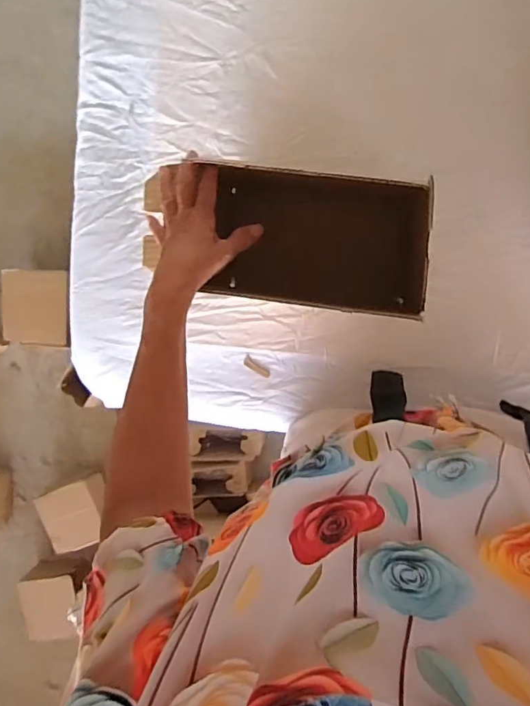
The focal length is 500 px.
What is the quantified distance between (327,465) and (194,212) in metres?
0.267

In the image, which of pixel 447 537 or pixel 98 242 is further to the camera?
pixel 98 242

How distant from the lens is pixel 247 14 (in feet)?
2.118

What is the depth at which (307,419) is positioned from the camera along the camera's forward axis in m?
0.662

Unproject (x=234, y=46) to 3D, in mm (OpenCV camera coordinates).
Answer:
(-40, -407, 652)

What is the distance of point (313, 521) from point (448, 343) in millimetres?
421

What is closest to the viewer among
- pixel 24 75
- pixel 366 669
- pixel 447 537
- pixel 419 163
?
pixel 366 669

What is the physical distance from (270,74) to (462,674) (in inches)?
26.59

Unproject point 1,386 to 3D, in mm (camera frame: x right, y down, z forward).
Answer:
(-786, 100, 1482)

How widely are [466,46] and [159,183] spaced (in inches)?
15.81

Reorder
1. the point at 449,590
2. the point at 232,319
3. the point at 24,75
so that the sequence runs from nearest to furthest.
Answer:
the point at 449,590
the point at 232,319
the point at 24,75

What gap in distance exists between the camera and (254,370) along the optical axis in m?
0.697

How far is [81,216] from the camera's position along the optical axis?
721 millimetres

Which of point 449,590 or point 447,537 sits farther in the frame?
point 447,537

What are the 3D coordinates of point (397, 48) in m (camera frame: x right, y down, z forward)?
(0.165, -0.378, 0.614)

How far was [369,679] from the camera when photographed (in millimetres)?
194

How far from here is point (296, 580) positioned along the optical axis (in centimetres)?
25.8

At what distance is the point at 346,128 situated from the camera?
64.3cm

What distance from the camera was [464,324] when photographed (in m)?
0.639

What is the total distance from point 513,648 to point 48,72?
5.641ft

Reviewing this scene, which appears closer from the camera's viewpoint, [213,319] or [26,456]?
[213,319]

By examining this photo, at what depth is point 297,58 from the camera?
2.116ft

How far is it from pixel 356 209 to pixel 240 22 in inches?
11.60
